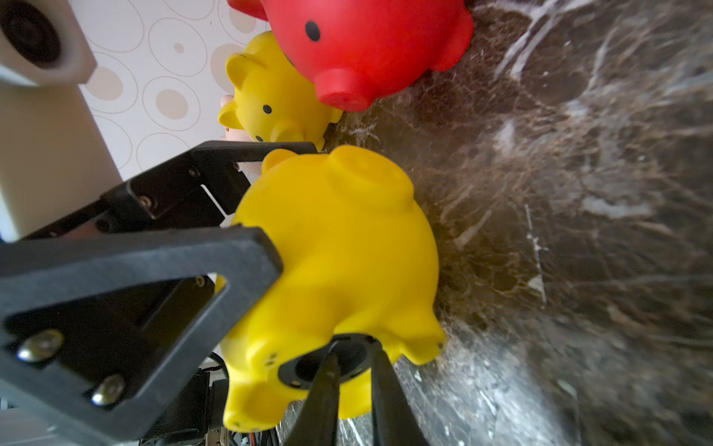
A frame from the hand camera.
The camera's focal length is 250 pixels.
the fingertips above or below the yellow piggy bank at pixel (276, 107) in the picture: Below.
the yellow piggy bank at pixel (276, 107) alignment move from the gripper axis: Left by 7.2 centimeters / up by 7.3 centimeters.
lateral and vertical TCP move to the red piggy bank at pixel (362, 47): Right by 0.2 centimeters / up by 10.3 centimeters.
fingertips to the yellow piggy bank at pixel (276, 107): 20.4 centimeters.
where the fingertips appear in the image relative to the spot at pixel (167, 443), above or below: Above.
